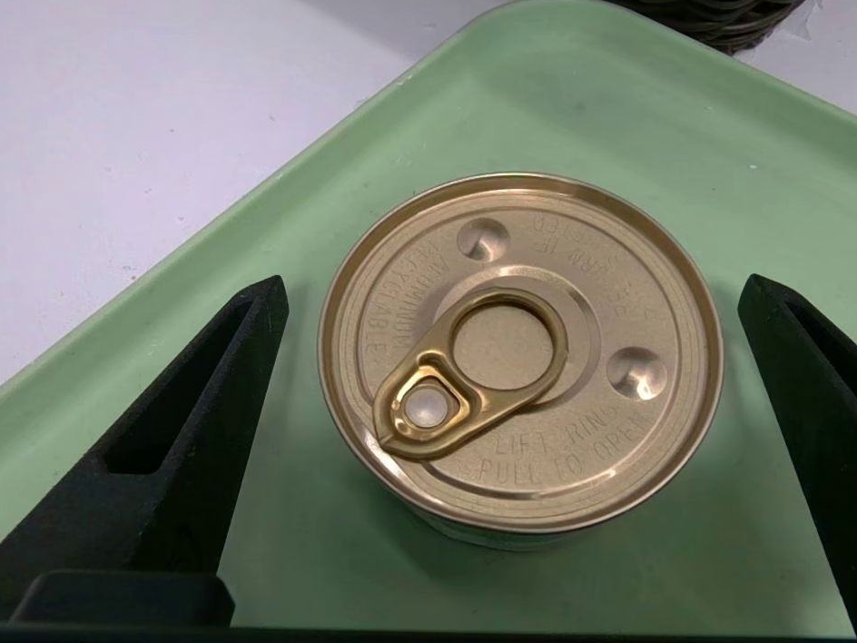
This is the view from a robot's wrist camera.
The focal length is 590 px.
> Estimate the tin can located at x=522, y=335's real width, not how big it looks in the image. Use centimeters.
Around 6.5 cm across.
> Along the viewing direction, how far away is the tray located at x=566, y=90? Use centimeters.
Estimated at 17.4 cm.
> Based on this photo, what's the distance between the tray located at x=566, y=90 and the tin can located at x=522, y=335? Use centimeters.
I'd say 10.5 cm.
